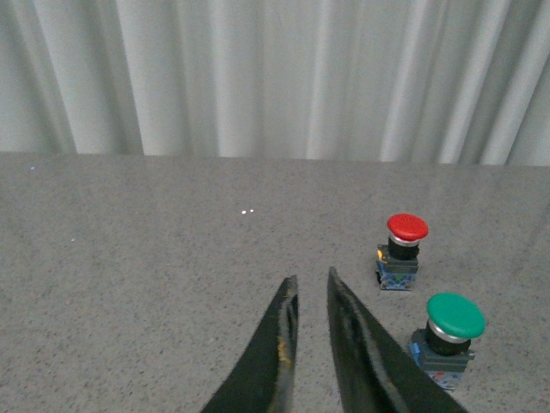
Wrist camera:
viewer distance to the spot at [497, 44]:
0.545 m
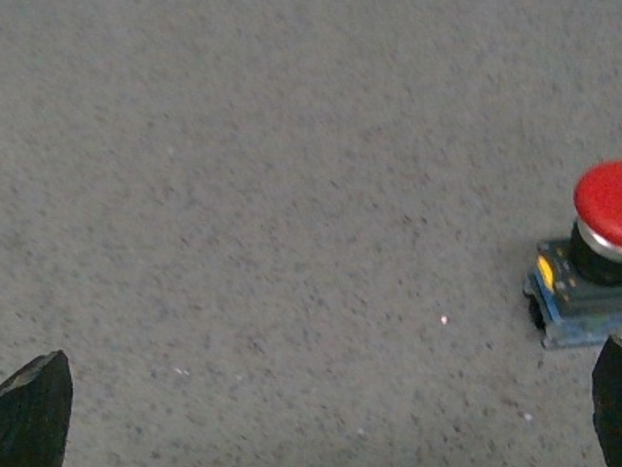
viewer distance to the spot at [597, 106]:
0.367 m
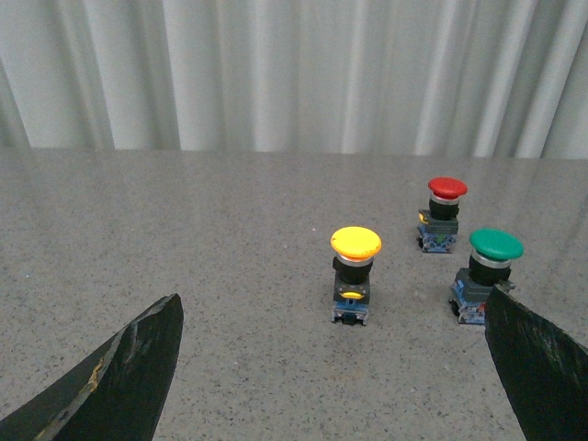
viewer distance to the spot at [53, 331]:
0.296 m
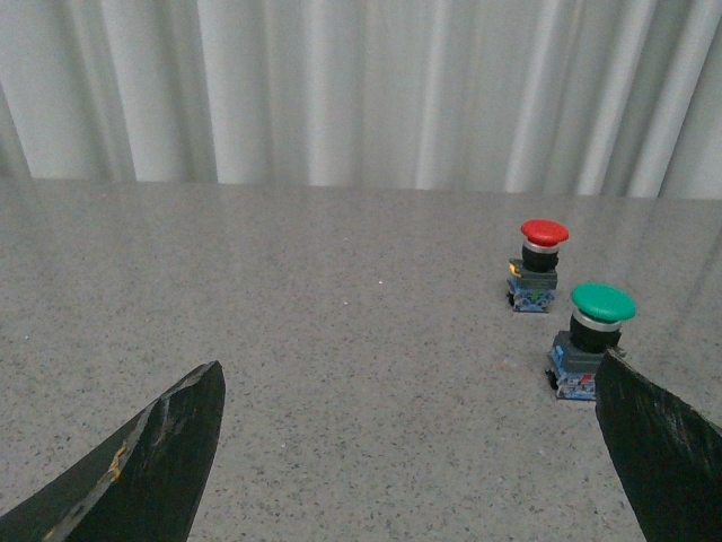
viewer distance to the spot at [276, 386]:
0.313 m
